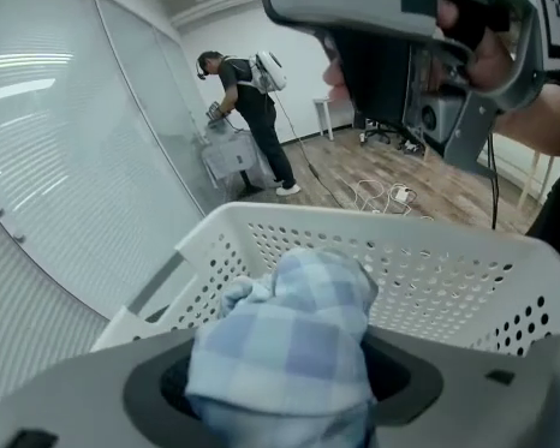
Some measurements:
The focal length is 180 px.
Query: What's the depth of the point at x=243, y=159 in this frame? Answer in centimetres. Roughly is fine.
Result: About 197cm.
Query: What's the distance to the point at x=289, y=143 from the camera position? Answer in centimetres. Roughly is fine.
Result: About 358cm.
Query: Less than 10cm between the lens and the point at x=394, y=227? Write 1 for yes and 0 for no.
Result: 0
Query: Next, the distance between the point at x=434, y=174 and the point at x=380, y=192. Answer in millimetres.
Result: About 728mm.
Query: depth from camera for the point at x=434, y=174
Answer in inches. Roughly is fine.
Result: About 63in.
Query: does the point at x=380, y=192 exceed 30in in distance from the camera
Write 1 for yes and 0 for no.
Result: 1
